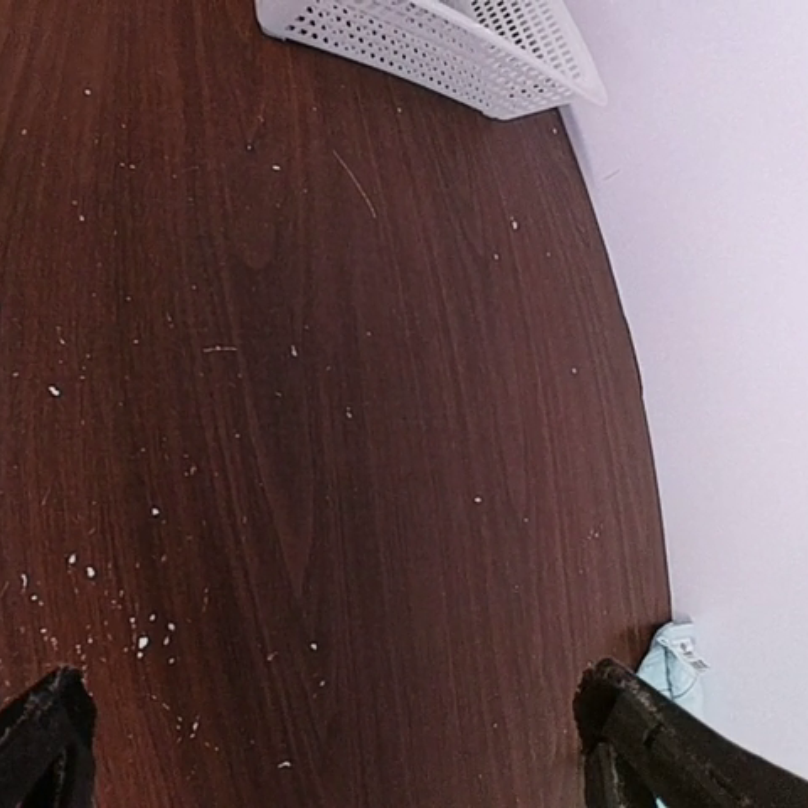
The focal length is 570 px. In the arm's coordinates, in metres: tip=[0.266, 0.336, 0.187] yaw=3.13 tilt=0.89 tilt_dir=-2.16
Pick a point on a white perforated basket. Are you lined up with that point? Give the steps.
White perforated basket: at (505, 58)
Going straight down, the gripper lands at: (119, 622)
Error right in the image ≈ 0.215 m
Error up in the image ≈ 0.389 m
Image right, in the arm's axes = (cos(yaw), sin(yaw)) = (cos(3.13), sin(3.13)) = (-1.000, 0.012)
Image up, in the arm's axes = (-sin(yaw), cos(yaw)) = (-0.012, -1.000)
Move = error right × image right + error up × image up = 0.215 × (-1.000, 0.012) + 0.389 × (-0.012, -1.000) = (-0.220, -0.386) m
Goal = tip + move = (0.266, 0.336) + (-0.220, -0.386) = (0.046, -0.050) m
Distance to move = √((-0.220)² + (-0.386)²) = 0.444 m
Lined up (within 0.02 m)? 0.444 ≥ 0.02, so no
